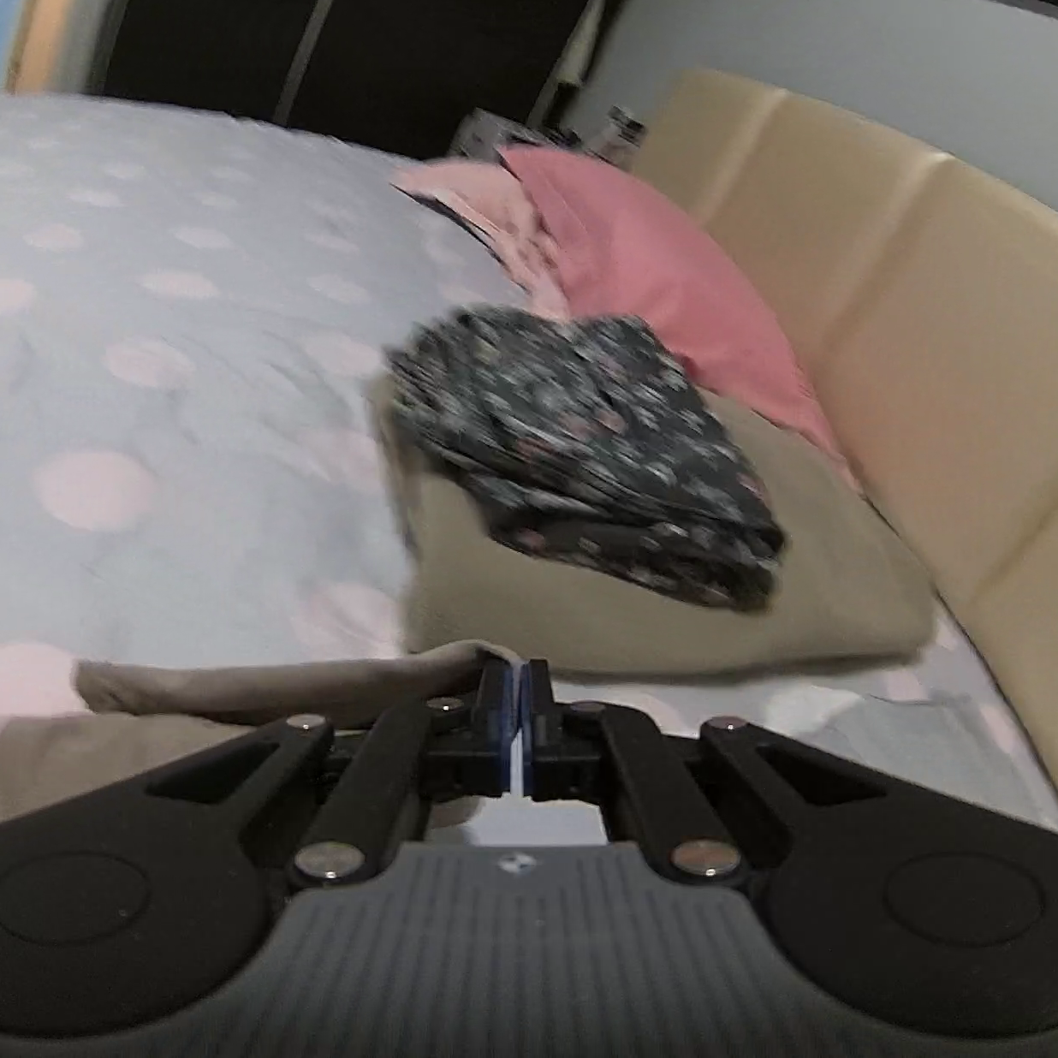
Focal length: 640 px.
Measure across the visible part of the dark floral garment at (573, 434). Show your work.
Actual size ≈ 28.0 cm
Endpoints: (467, 310), (719, 605)
Size in the image = √((719 - 467)² + (605 - 310)²) = 388 px
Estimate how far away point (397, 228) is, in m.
0.90
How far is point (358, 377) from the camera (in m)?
0.53
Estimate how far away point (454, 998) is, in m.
0.04
